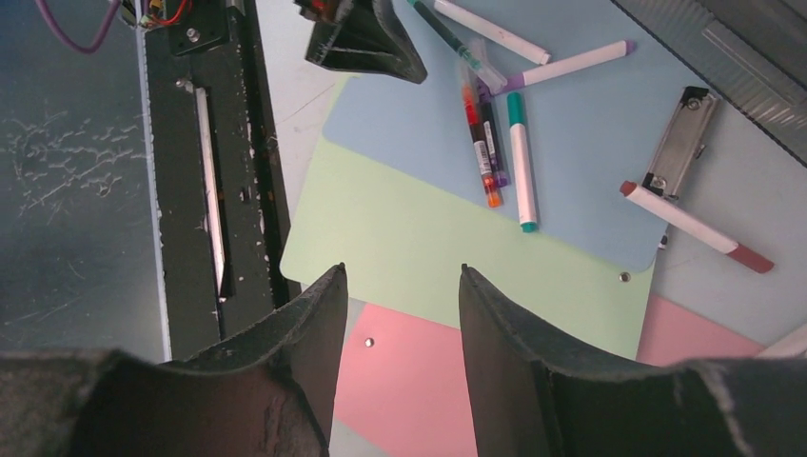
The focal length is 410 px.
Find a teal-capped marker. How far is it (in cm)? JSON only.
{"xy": [525, 192], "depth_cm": 33.5}
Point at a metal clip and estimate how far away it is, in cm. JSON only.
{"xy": [681, 147], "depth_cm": 31.7}
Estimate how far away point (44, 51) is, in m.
0.500
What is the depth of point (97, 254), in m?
0.440
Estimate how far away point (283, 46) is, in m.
0.433
